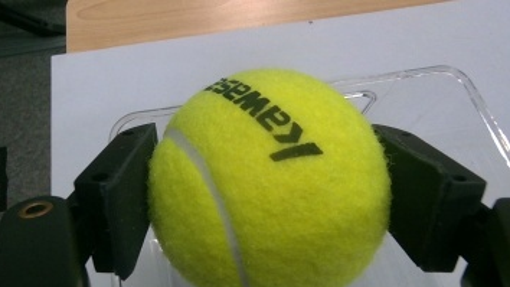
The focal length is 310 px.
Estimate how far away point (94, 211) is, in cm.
7.6
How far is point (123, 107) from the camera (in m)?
0.214
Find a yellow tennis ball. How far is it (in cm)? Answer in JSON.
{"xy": [270, 182], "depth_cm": 7.3}
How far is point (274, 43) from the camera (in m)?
0.237
